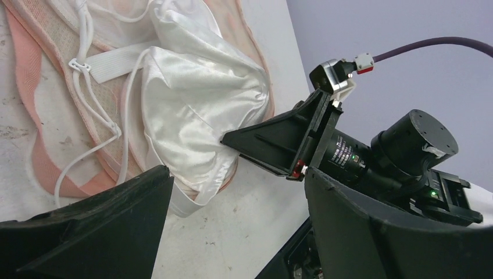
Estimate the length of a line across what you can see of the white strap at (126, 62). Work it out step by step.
Real size ≈ 2.5 cm
Endpoints: (121, 48), (130, 72)
Apparent size = √((130 − 121)² + (72 − 48)²) = 26 px
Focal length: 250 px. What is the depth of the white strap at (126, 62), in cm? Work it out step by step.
Depth = focal length × real size ÷ apparent size = 250 × 2.5 ÷ 26 = 24.0 cm
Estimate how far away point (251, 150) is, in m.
0.27
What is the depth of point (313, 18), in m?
0.71
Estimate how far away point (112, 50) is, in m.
0.23
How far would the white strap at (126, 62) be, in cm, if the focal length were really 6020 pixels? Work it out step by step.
Depth = focal length × real size ÷ apparent size = 6020 × 2.5 ÷ 26 = 578.8 cm
